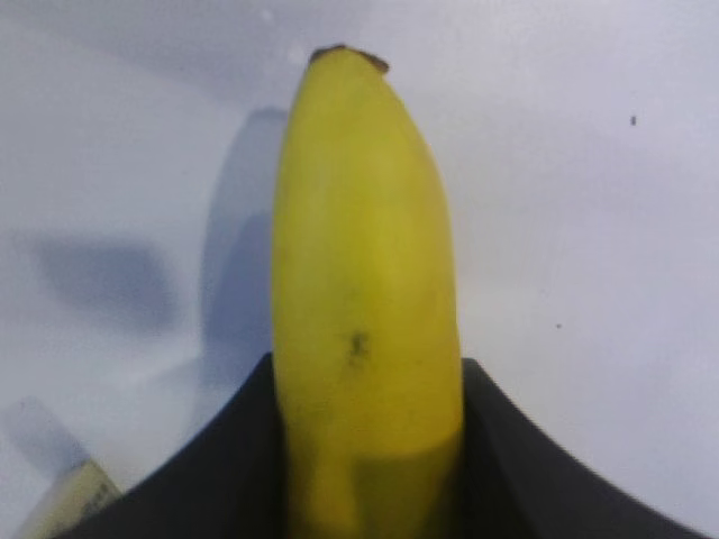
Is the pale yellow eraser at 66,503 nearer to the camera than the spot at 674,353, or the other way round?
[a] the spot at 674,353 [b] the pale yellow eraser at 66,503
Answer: [b]
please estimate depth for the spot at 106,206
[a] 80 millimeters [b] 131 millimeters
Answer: [b]
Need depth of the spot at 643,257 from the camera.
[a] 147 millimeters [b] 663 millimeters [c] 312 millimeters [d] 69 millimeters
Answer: [a]
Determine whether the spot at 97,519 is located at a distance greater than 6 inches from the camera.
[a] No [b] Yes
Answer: [a]
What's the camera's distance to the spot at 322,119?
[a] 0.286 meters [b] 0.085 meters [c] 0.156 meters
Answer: [b]
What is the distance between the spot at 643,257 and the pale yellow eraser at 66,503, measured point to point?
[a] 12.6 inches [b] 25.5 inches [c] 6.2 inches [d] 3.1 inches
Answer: [c]
